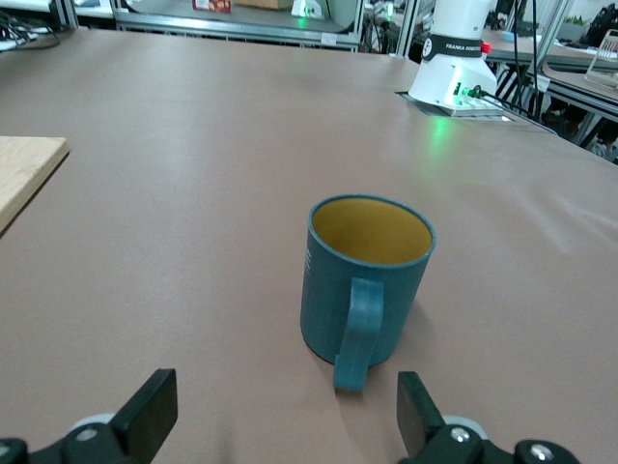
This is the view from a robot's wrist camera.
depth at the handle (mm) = 197
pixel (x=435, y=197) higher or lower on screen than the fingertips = higher
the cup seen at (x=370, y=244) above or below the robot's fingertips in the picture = above
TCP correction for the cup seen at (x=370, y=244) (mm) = right by 52; up by 47
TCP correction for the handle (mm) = right by 37; up by 13
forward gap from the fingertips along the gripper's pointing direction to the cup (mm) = 111
